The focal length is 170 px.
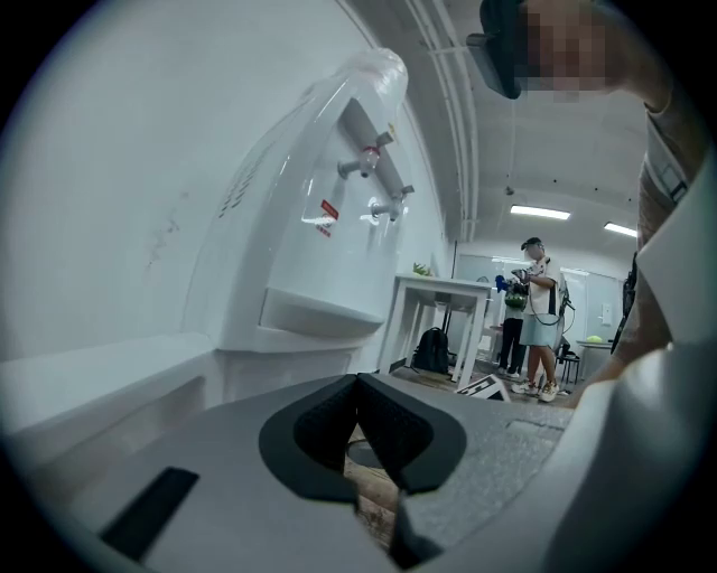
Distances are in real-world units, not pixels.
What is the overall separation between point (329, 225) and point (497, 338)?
4.254 meters

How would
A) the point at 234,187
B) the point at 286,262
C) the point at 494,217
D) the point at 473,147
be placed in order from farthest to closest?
the point at 494,217 > the point at 473,147 > the point at 234,187 > the point at 286,262

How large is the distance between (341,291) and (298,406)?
0.206 m

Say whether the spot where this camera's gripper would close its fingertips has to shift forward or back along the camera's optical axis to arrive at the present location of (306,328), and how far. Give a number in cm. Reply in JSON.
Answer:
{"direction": "forward", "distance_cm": 4.9}

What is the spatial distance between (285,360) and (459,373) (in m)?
1.819

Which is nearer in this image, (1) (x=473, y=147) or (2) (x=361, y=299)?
(2) (x=361, y=299)

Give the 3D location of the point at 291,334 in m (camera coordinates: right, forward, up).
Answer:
(-0.062, 0.152, -0.046)

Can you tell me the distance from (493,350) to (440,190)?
3.420 m

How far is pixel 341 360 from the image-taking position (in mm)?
310

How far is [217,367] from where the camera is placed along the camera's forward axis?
0.108 metres

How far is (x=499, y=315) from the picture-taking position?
3.159 metres

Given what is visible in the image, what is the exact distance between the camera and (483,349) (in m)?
3.144

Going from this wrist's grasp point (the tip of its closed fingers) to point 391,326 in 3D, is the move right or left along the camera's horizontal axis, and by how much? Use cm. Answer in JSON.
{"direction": "right", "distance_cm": 23.2}

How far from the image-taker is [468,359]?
0.821 metres

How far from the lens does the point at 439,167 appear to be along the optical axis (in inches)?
86.31

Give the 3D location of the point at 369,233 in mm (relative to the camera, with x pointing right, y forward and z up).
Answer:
(23, 310, 101)

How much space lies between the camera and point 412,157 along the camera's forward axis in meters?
1.266

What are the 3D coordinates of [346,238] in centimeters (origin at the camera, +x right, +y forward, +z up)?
(-1.6, 25.9, 7.5)

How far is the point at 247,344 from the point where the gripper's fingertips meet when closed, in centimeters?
9.8

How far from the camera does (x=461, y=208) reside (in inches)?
113.03

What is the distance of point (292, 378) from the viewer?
220 mm

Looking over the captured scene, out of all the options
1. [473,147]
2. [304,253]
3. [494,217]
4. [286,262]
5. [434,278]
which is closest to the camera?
[286,262]

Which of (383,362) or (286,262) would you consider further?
(383,362)

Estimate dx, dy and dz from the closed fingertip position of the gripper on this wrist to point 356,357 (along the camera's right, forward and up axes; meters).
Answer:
(-0.008, 0.242, -0.102)

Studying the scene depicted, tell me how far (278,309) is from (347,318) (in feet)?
0.238

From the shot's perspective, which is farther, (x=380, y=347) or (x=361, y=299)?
(x=380, y=347)

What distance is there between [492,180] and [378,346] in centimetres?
423.6
